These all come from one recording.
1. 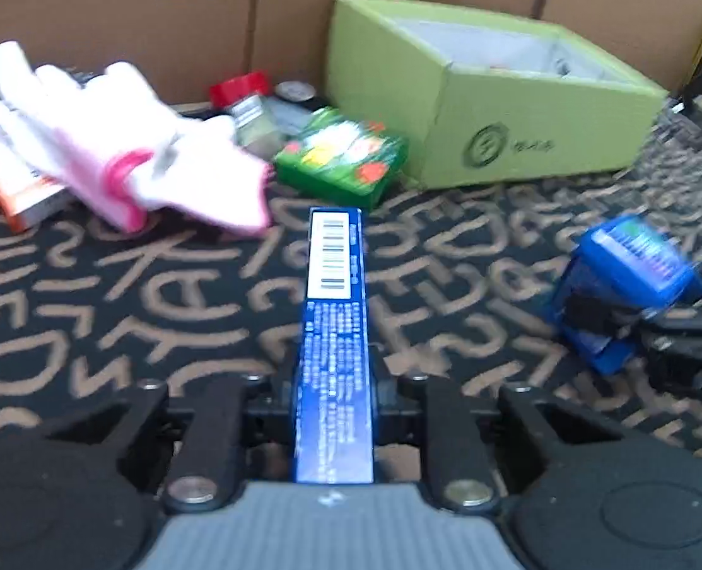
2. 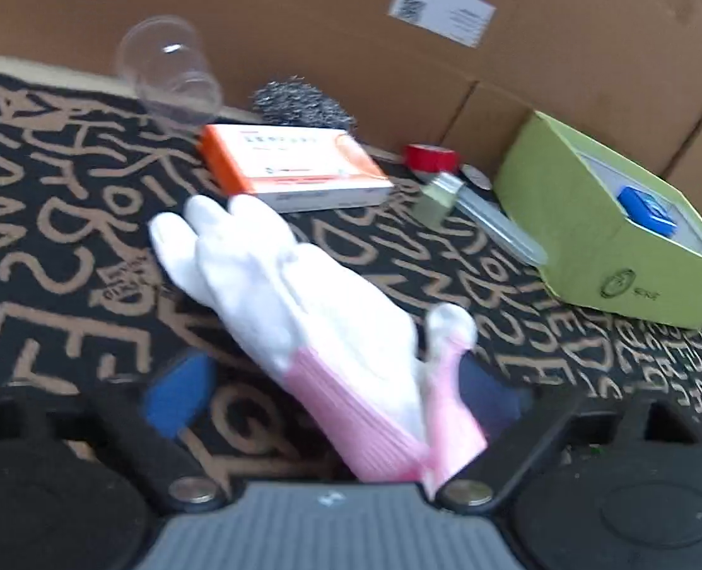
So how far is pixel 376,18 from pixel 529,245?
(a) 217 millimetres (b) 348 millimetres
(a)
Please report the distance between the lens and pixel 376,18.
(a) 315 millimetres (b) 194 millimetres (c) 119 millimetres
(a)
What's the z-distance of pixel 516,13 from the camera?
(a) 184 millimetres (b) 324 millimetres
(b)
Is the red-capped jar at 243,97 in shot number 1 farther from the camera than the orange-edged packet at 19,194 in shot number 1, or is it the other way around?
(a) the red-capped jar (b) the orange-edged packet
(a)
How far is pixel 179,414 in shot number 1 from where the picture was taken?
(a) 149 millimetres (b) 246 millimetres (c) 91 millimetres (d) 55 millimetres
(c)
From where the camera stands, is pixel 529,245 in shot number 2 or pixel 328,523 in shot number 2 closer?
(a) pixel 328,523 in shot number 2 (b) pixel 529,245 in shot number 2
(a)
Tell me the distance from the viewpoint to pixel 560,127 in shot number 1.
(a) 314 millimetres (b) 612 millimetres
(a)
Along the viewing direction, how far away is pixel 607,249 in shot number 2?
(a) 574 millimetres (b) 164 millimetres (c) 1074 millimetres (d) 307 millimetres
(d)
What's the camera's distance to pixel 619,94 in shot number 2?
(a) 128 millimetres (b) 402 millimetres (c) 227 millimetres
(b)
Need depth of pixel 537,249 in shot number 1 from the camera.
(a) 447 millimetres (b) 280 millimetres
(b)
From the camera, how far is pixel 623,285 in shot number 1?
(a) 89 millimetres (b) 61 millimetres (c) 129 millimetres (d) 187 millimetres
(d)
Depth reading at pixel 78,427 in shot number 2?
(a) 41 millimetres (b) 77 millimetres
(b)
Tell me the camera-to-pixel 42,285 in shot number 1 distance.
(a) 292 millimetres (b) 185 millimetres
(b)
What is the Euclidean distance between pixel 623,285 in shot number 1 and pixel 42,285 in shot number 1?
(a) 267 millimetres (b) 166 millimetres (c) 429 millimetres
(a)
